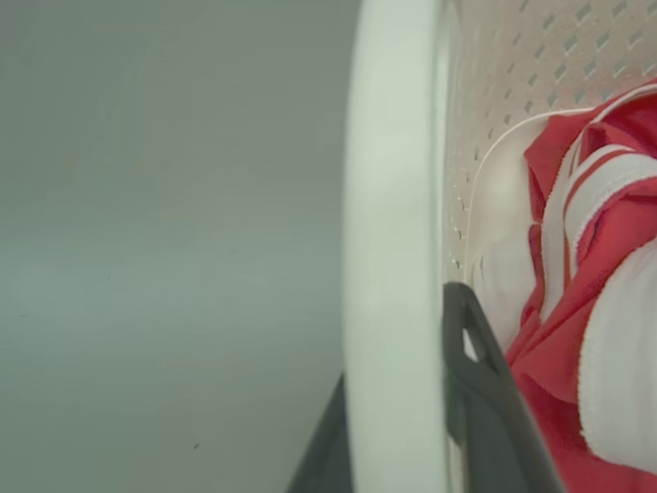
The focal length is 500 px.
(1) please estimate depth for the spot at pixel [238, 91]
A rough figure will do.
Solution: roughly 15 in
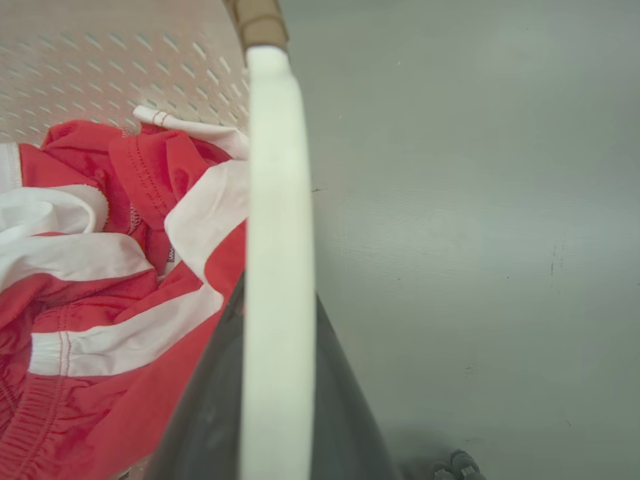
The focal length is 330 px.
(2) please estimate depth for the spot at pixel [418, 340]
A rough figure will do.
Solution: roughly 12 in
